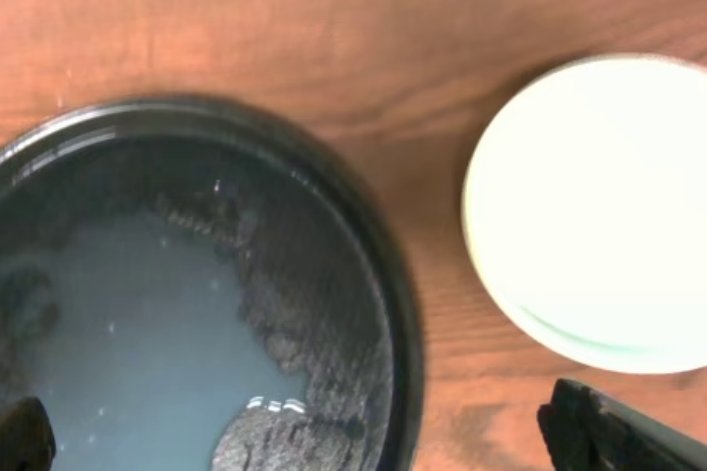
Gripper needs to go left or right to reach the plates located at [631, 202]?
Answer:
right
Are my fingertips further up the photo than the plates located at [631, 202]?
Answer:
no
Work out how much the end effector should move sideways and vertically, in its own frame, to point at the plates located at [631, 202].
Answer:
8.6 inches right, then 1.4 inches down
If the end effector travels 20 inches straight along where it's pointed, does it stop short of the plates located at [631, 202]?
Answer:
no
